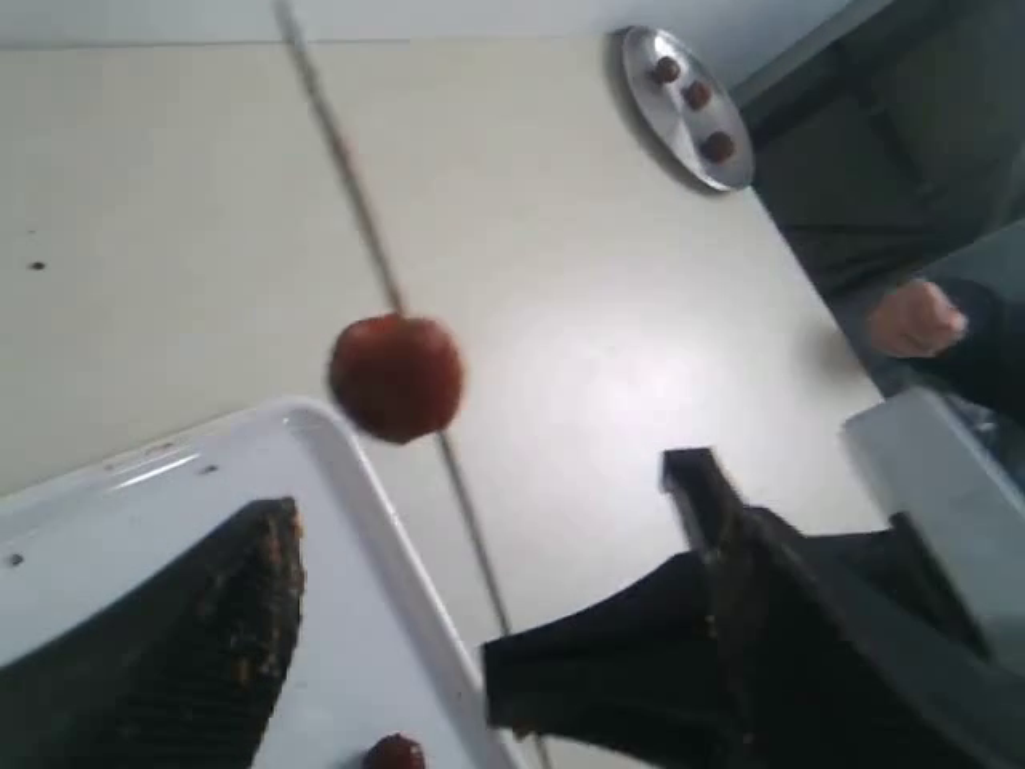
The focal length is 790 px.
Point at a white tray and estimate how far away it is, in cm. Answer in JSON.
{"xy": [194, 483], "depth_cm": 35.2}
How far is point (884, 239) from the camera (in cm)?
218.7
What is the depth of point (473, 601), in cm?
42.0
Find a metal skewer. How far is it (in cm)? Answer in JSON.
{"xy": [345, 161], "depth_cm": 49.2}
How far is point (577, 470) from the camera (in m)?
0.513
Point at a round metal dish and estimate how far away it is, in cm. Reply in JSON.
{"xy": [681, 104], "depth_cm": 83.5}
